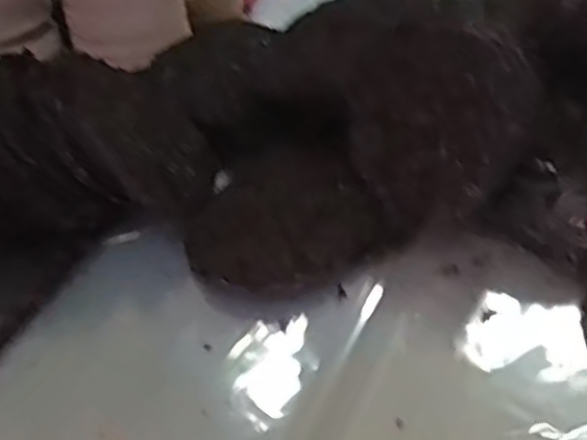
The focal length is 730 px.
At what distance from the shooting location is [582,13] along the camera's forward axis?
689 mm

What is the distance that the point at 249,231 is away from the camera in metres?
0.747

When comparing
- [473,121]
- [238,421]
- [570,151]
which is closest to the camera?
[238,421]

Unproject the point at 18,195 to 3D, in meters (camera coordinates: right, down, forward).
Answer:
(-0.263, -0.024, 0.711)

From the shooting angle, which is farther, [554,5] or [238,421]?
[554,5]

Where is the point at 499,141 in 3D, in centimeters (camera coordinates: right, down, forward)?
(18.8, -7.2, 65.6)

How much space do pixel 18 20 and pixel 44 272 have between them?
0.358m

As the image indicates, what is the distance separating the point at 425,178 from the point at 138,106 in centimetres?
32.5

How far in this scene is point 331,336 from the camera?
2.119 feet

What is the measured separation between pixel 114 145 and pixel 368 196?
0.867ft

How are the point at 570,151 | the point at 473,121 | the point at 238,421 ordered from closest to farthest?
1. the point at 238,421
2. the point at 473,121
3. the point at 570,151

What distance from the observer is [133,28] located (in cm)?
94.7

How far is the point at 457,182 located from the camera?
688 mm

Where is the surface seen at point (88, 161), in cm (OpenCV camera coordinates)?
(-20.1, -5.8, 72.5)

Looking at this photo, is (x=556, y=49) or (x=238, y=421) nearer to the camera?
(x=238, y=421)

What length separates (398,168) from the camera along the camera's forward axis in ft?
2.445

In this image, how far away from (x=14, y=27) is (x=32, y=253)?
1.125 feet

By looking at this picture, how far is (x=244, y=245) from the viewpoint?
736 millimetres

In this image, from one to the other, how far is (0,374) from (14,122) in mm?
231

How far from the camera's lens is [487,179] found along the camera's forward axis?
0.672m

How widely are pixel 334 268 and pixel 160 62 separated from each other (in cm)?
43.1

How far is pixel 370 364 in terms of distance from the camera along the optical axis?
60.6 centimetres

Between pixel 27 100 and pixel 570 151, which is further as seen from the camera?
pixel 570 151
